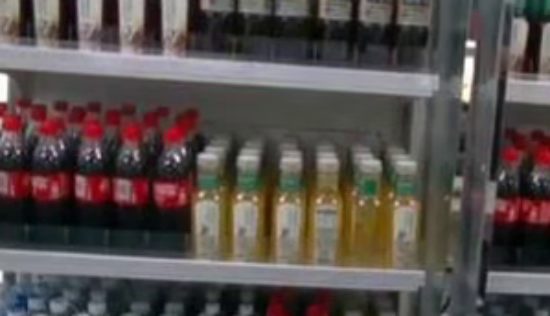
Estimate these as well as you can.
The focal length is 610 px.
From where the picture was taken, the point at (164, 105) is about 55.2 in away.
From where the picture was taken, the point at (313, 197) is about 43.7 in away.
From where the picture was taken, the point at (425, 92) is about 42.2 in away.
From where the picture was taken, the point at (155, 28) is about 44.3 in away.
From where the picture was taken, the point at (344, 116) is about 55.6 in away.
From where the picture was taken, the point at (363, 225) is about 43.6 in away.
